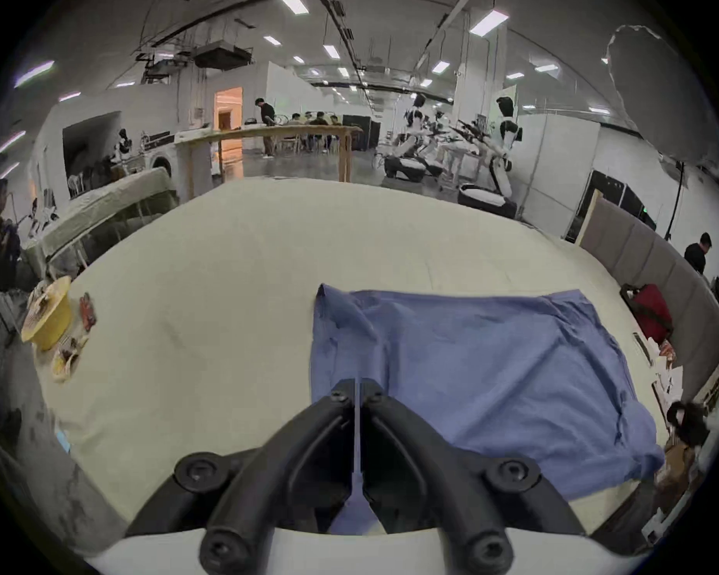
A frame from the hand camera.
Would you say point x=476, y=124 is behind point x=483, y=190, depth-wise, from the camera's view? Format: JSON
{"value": false}
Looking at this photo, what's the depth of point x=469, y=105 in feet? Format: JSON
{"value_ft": 12.2}
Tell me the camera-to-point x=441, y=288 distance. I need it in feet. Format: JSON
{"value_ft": 1.2}
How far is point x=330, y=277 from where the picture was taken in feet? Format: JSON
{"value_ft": 1.2}
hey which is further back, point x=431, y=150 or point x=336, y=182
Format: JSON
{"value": "point x=431, y=150"}
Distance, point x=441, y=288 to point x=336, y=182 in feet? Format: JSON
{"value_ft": 2.6}
